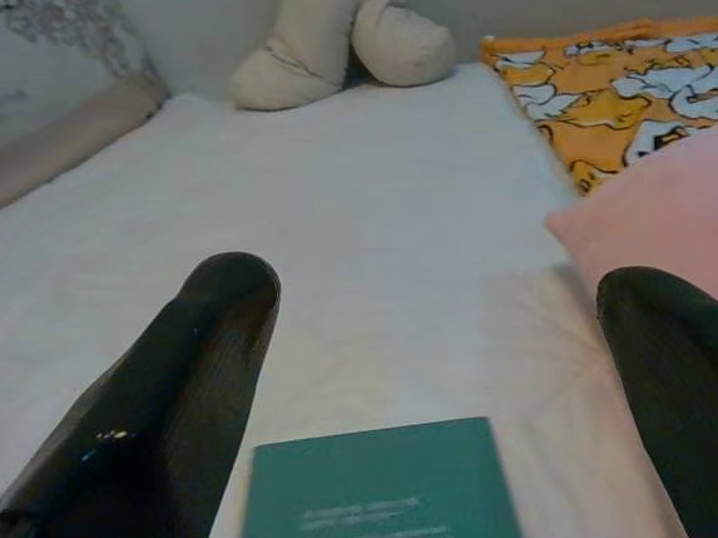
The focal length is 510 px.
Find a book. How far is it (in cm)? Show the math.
Location: (381, 483)
Endpoints: (251, 477), (504, 477)
Apparent size = 504 − 251 = 253 px
Physical size ≈ 15.1 cm
Depth = focal length × physical size ÷ apparent size = 510 × 15.1 ÷ 253 = 30.4 cm
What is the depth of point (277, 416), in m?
0.347
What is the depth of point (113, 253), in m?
0.584
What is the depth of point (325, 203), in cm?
62.6
